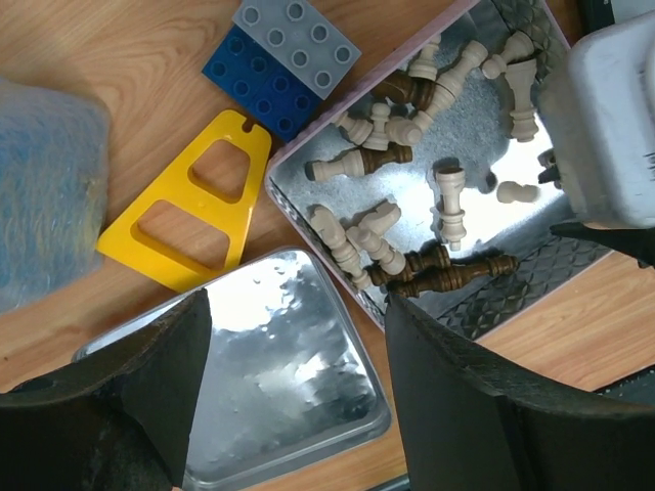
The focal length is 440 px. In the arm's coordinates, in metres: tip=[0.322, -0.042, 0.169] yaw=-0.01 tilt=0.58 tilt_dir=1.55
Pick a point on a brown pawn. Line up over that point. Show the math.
Brown pawn: pixel (439, 280)
Where the gripper would land: (296, 218)
Gap right in the picture ≈ 0.099 m
Gap up in the picture ≈ -0.048 m
Picture right, in the arm's axes = (cos(yaw), sin(yaw)) = (cos(-0.01), sin(-0.01)) = (1.000, -0.010)
Picture up, in the arm's axes = (-sin(yaw), cos(yaw)) = (0.010, 1.000)
Move = gap right × picture right + gap up × picture up = 0.099 × (1.000, -0.010) + (-0.048) × (0.010, 1.000) = (0.099, -0.049) m
Goal = tip + move = (0.322, -0.042) + (0.099, -0.049) = (0.421, -0.091) m
Length of the move = √(0.099² + (-0.049)²) = 0.110 m
Lined up before moving (within 0.02 m)? 0.110 ≥ 0.02, so no
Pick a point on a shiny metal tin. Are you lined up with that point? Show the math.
Shiny metal tin: pixel (292, 401)
Where the gripper would land: (296, 218)
Gap right in the picture ≈ 0.000 m
Gap up in the picture ≈ -0.161 m
Picture right, in the arm's axes = (cos(yaw), sin(yaw)) = (cos(-0.01), sin(-0.01)) = (1.000, -0.010)
Picture up, in the arm's axes = (-sin(yaw), cos(yaw)) = (0.010, 1.000)
Move = gap right × picture right + gap up × picture up = 0.000 × (1.000, -0.010) + (-0.161) × (0.010, 1.000) = (-0.002, -0.161) m
Goal = tip + move = (0.322, -0.042) + (-0.002, -0.161) = (0.320, -0.203) m
Length of the move = √((-0.002)² + (-0.161)²) = 0.161 m
Lined up (within 0.02 m)? 0.161 ≥ 0.02, so no
